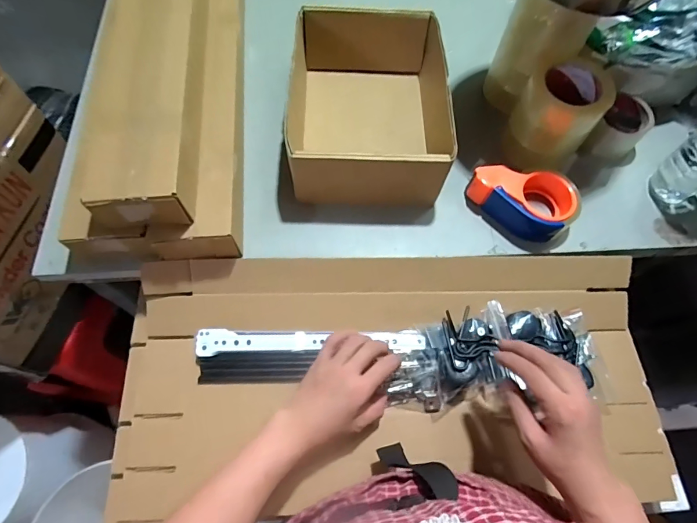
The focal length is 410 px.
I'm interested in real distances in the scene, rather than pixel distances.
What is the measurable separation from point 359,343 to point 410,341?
0.084 m

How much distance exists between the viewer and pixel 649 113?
2.004ft

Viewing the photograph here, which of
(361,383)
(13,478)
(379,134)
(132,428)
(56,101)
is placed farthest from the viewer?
(56,101)

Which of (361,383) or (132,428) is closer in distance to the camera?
(361,383)

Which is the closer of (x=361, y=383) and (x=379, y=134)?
(x=361, y=383)

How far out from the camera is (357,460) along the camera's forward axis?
1.643ft

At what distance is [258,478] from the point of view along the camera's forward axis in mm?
376

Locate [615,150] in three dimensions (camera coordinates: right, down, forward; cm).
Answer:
(43.3, -17.9, 65.7)

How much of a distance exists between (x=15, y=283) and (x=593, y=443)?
2.688 feet

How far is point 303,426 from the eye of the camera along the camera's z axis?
422 mm

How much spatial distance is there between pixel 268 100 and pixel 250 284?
313mm

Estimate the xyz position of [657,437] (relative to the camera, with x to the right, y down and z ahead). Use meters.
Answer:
(0.419, 0.239, 0.544)

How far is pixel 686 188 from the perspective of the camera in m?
0.582

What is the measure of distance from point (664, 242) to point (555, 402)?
0.377 m

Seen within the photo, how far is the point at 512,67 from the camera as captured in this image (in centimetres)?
63.6

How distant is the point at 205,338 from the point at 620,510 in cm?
47.4

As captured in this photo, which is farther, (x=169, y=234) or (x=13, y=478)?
(x=13, y=478)

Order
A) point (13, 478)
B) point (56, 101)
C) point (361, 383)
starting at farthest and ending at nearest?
point (56, 101), point (13, 478), point (361, 383)

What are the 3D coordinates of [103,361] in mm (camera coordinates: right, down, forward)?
(-534, 219, 887)

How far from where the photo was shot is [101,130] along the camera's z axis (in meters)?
0.478

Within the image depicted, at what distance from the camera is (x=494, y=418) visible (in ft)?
1.699

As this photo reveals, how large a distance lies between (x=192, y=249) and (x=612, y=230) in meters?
0.592

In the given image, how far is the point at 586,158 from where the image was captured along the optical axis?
2.144ft
